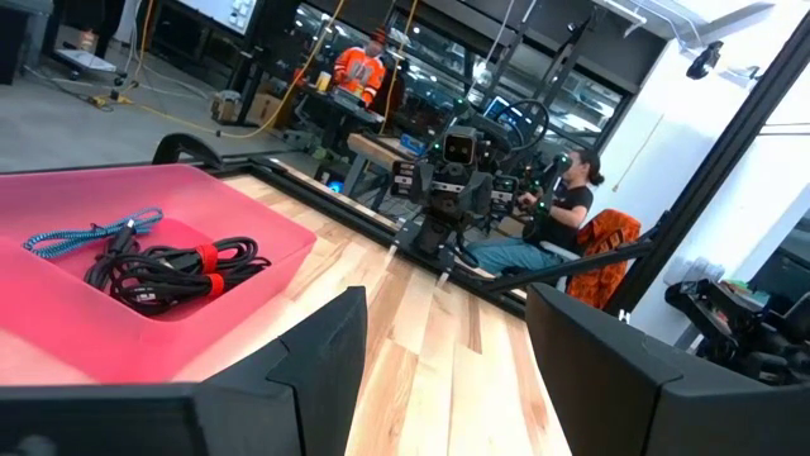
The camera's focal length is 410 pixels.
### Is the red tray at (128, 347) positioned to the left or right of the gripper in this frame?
left

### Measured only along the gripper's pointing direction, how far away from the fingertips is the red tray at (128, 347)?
0.11 meters

